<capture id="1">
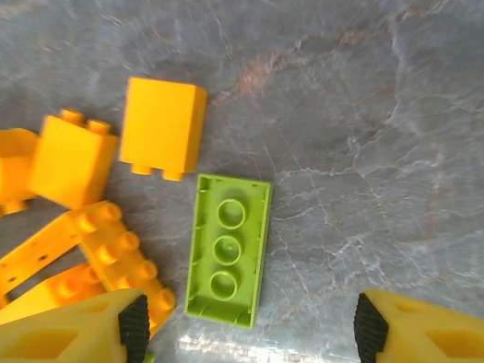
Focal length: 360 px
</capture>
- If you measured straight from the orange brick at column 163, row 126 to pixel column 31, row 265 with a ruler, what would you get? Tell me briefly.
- 0.101 m or so.
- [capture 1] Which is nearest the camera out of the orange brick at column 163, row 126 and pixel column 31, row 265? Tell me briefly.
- The orange brick at column 163, row 126 is closest.
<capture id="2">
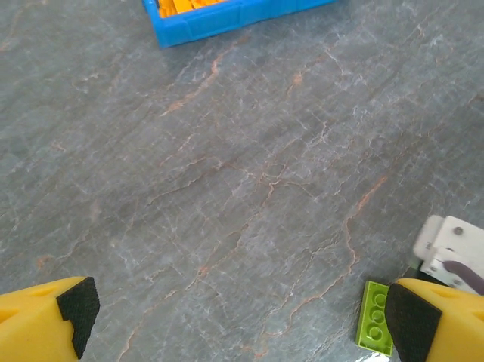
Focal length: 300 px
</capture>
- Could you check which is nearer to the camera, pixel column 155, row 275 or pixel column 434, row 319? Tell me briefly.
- Should be pixel column 434, row 319.
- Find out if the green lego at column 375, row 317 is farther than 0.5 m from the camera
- no
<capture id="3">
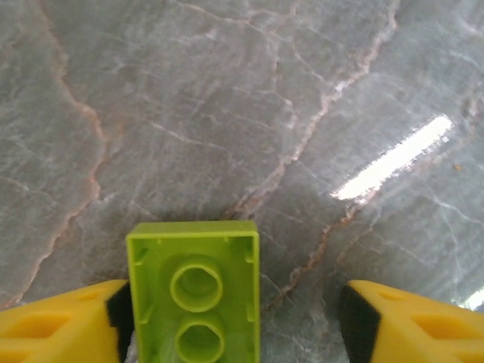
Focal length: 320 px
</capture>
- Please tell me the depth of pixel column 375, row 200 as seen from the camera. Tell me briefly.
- That's 0.090 m.
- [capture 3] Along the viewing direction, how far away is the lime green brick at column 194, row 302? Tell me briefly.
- It's about 0.082 m away.
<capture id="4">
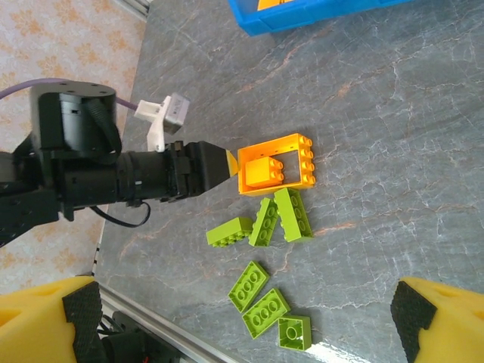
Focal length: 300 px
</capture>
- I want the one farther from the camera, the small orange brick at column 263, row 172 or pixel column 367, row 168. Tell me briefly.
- The small orange brick at column 263, row 172 is more distant.
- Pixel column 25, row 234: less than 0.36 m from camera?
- no
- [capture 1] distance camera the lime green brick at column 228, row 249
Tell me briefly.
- Its depth is about 0.164 m.
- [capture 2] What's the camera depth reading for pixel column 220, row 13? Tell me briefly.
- Somewhere near 0.367 m.
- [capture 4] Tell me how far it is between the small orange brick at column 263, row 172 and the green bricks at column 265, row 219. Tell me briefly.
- 0.061 m or so.
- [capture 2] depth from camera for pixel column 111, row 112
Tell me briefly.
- Close to 0.386 m.
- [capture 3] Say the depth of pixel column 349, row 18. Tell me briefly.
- That's 0.081 m.
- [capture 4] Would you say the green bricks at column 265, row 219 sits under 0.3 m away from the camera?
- no
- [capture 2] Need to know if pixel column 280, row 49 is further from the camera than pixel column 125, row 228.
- yes
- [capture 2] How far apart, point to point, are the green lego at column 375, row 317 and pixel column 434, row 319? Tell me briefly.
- The distance is about 0.264 m.
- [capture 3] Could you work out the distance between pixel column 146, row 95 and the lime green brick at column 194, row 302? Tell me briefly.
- The distance is about 0.056 m.
